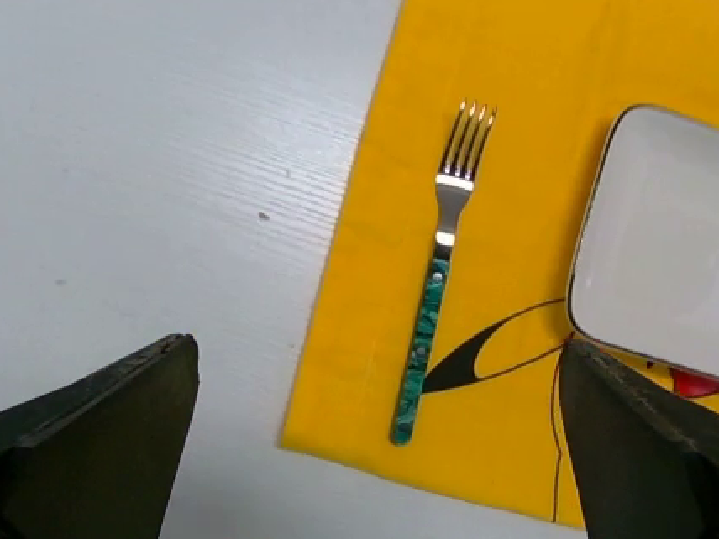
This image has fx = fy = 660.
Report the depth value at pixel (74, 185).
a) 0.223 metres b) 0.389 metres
b
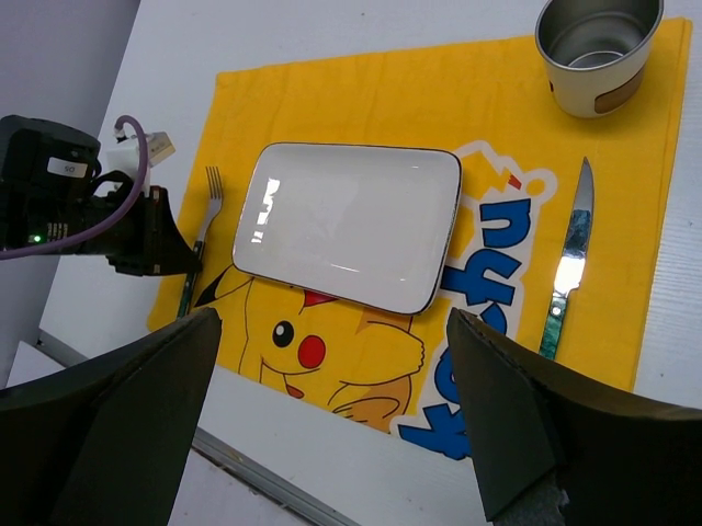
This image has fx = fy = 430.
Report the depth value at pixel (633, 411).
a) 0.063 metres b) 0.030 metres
a
